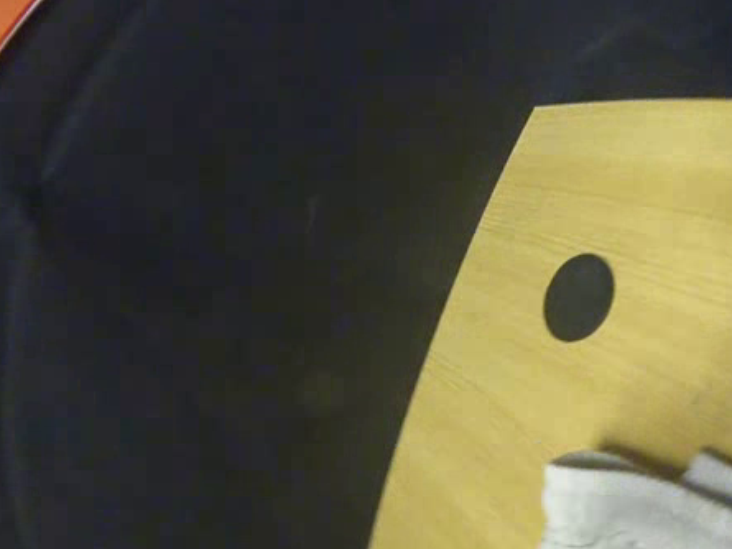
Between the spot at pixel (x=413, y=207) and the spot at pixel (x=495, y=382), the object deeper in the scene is the spot at pixel (x=413, y=207).
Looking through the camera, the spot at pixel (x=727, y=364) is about 0.172 metres away.
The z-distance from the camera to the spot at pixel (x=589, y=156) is 0.306 metres.
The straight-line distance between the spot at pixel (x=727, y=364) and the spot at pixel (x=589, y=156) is 0.185 metres.
